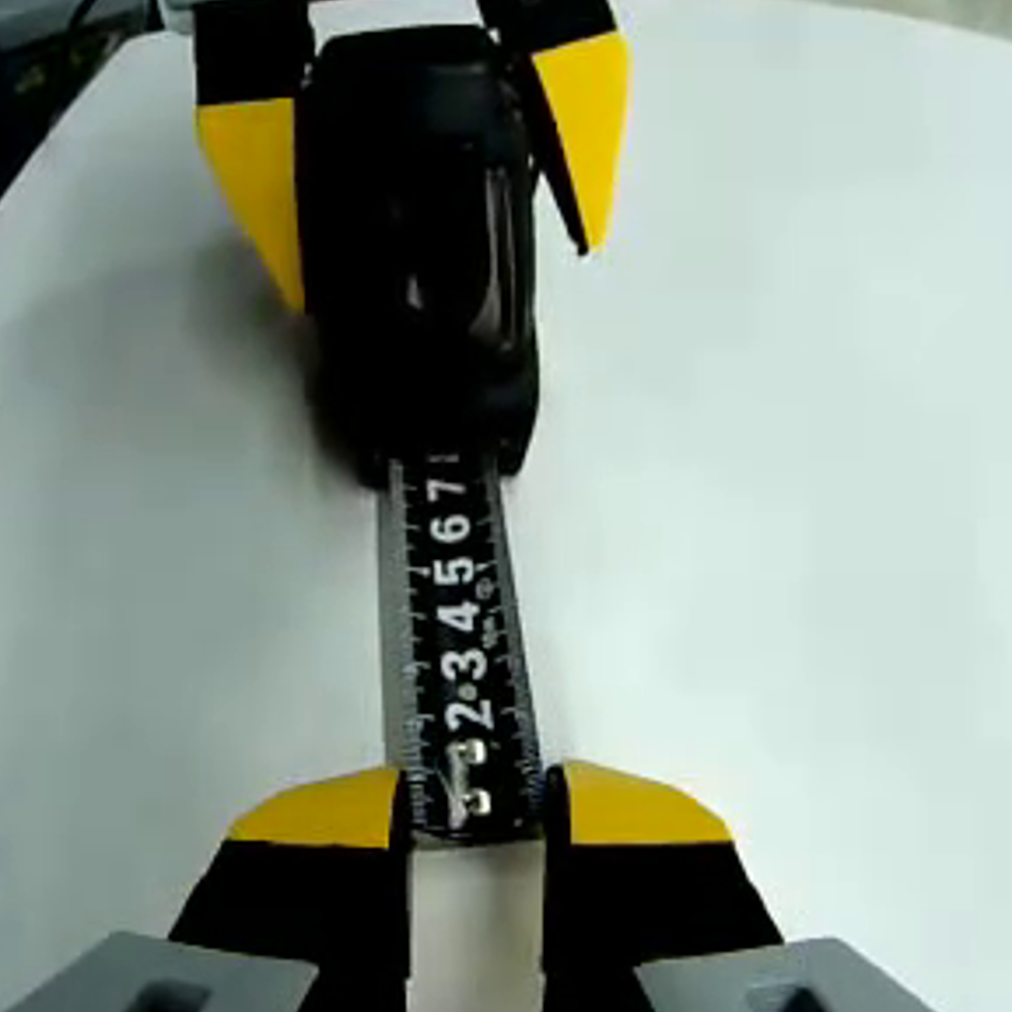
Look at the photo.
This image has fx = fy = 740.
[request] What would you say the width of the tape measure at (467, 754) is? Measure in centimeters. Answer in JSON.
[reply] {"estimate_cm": 2.4}
